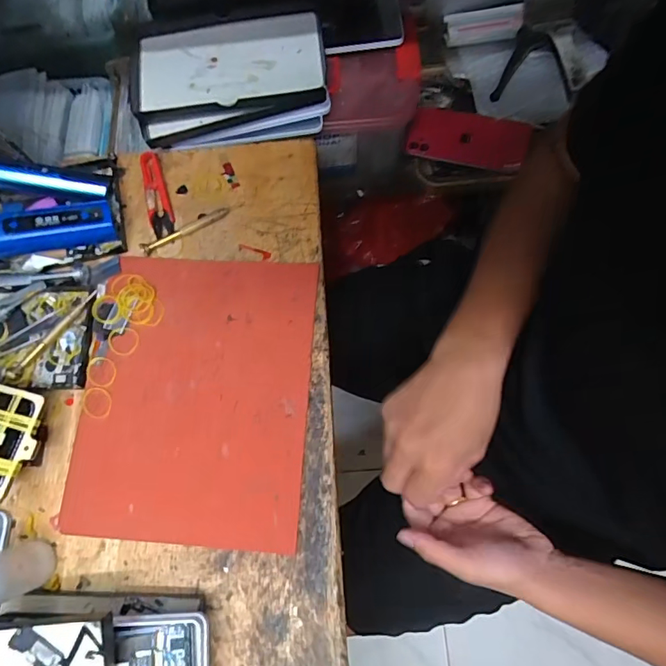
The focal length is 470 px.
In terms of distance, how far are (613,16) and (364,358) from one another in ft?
1.687

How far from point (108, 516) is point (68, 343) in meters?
0.163

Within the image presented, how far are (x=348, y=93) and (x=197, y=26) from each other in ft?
0.563

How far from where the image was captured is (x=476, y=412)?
0.366 m

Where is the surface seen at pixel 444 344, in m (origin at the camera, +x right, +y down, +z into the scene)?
(0.093, 0.009, 0.393)

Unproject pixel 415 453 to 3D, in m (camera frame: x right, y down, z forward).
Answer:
(0.064, 0.093, 0.364)

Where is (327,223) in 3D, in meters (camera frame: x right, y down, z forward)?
(-0.010, -0.209, 0.895)

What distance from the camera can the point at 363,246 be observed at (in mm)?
918

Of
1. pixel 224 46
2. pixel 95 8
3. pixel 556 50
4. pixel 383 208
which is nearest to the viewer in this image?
pixel 224 46

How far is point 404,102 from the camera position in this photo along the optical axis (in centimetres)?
53.5

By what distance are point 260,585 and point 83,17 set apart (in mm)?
746

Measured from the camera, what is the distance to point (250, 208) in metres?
0.474

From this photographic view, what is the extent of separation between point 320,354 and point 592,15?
53.9cm

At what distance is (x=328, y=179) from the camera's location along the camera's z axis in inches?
25.70

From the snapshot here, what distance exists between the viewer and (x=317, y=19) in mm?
492

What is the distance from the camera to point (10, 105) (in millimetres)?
582

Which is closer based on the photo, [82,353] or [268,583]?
[268,583]

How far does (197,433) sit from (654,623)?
1.295 feet

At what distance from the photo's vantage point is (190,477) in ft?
1.313

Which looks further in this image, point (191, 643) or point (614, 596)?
point (614, 596)

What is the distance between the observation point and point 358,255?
92.9 cm

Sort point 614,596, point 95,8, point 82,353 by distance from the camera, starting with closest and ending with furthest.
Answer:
point 614,596 → point 82,353 → point 95,8
